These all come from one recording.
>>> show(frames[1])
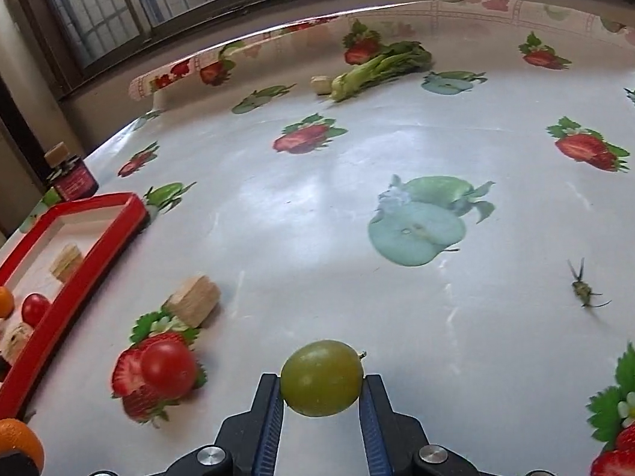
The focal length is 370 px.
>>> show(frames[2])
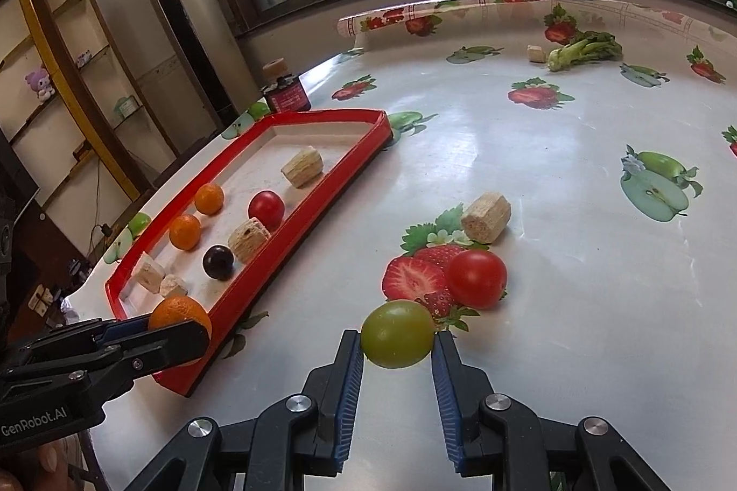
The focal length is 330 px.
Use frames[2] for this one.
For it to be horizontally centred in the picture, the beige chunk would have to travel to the left.
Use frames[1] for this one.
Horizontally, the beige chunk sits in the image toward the left.
